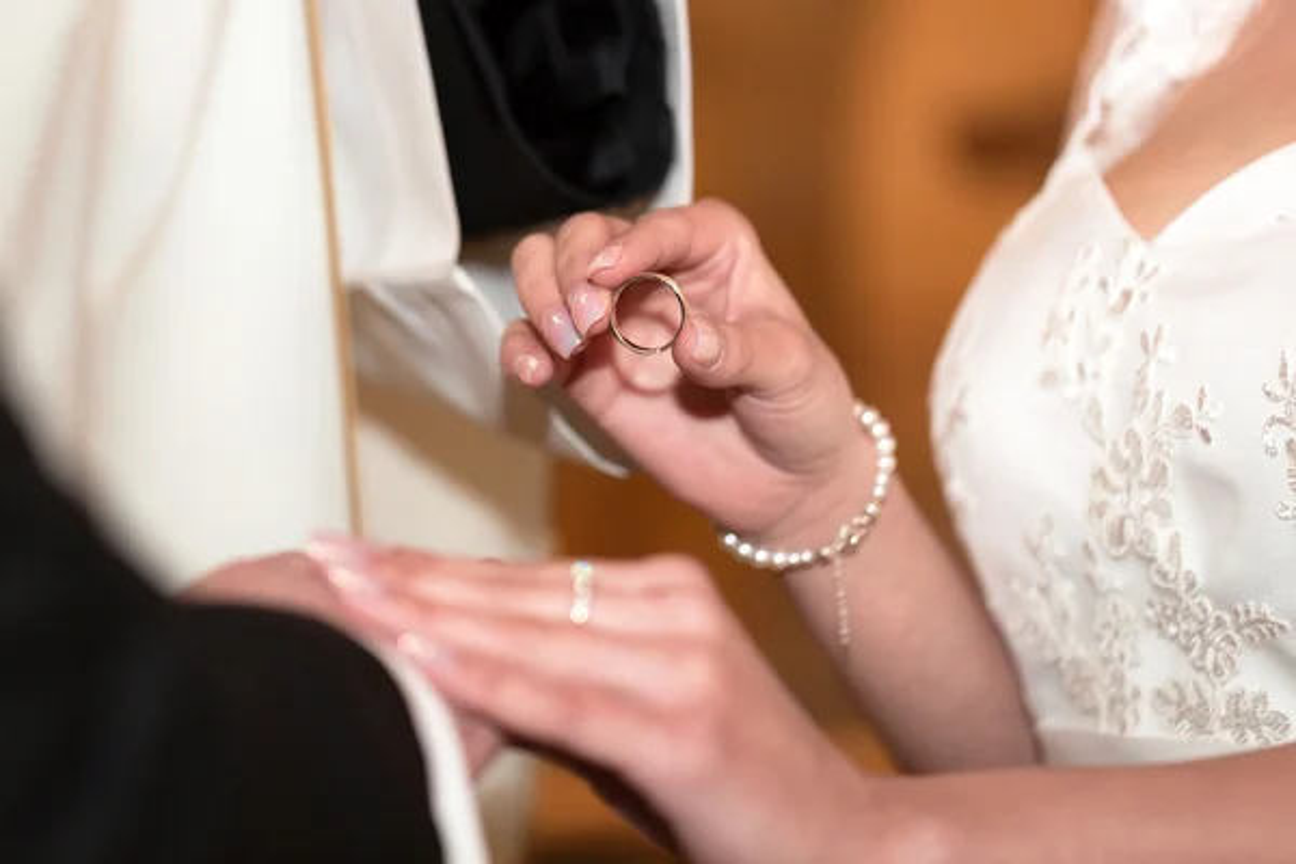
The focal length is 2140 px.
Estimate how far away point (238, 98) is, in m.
0.58
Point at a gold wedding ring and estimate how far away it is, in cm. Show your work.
Position in the image: (640, 281)
Endpoints: (633, 351), (662, 275)
Apparent size = √((662 − 633)² + (351 − 275)²) = 81 px
Real size ≈ 2.1 cm
Distance = focal length × real size ÷ apparent size = 2140 × 2.1 ÷ 81 = 55.5 cm
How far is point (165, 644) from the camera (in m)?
0.35
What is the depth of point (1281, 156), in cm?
56.4
